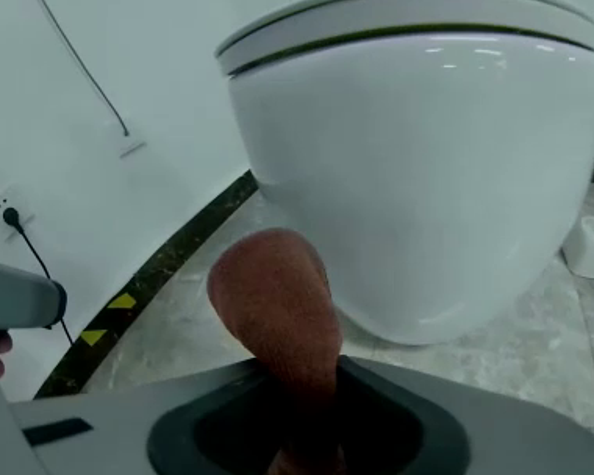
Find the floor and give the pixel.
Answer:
[571,328]

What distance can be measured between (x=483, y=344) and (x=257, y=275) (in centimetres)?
41.5

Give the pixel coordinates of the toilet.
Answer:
[430, 141]

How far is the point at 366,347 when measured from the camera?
36.6cm

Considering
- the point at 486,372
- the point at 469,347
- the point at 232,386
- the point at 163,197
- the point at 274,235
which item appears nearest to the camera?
the point at 232,386

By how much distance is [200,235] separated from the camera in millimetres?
757

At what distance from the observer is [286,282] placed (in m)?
0.093

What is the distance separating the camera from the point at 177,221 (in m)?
0.702

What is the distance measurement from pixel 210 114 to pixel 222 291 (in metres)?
0.835

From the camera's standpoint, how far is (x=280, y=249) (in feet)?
0.320

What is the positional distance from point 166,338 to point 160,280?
0.199 metres

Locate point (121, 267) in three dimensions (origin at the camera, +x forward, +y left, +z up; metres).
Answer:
(0.560, 0.472, -0.079)

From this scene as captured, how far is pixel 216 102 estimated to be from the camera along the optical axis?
0.763 meters

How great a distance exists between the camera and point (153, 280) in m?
0.624

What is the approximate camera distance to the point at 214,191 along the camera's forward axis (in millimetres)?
814

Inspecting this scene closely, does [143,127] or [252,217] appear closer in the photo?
[143,127]

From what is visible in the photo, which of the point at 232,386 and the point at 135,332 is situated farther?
the point at 135,332

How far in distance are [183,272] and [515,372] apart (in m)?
0.810

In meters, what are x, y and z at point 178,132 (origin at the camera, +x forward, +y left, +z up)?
(0.666, 0.369, 0.325)

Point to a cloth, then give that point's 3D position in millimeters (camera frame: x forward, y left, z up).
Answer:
[274,305], at (91, 9, -27)
